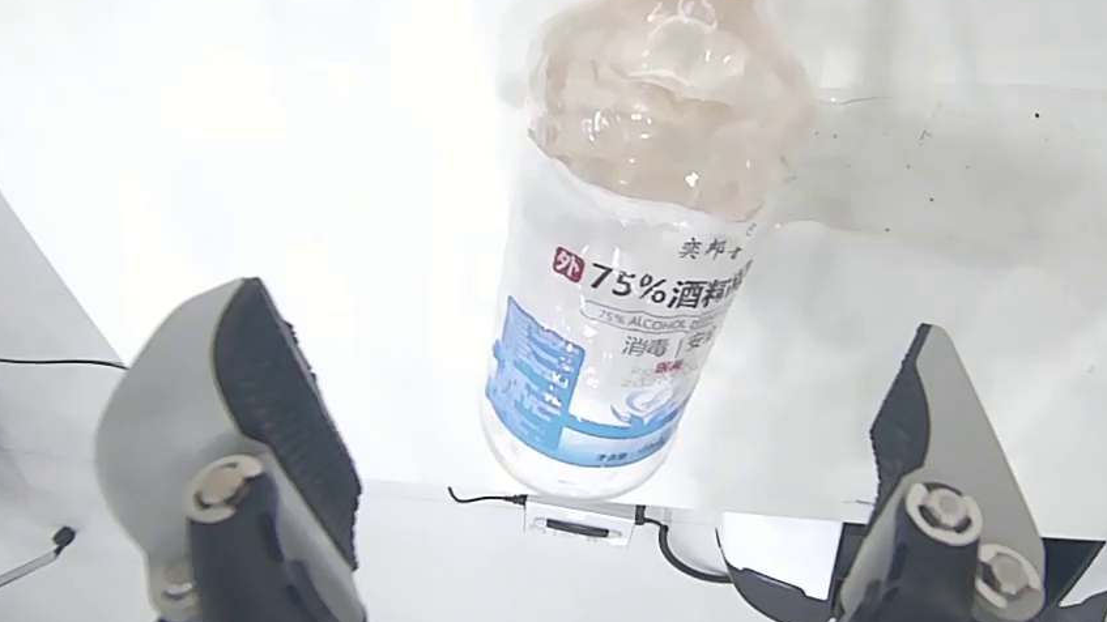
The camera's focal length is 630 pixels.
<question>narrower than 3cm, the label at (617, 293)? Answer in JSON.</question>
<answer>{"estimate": false}</answer>
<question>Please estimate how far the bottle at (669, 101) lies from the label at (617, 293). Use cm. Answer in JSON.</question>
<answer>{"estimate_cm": 4.3}</answer>
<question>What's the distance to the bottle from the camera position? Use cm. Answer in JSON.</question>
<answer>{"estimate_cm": 12.6}</answer>
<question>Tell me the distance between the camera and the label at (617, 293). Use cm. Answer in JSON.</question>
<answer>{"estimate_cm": 14.1}</answer>
